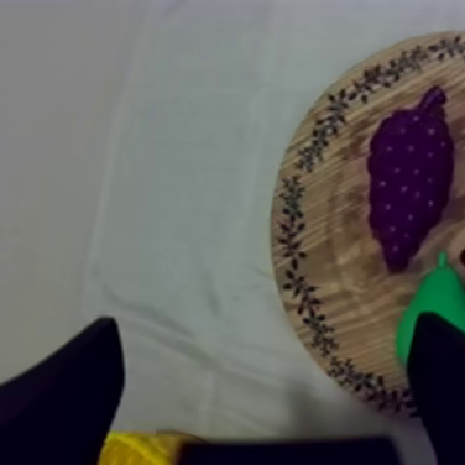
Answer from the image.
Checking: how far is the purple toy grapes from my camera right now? About 333 mm from the camera.
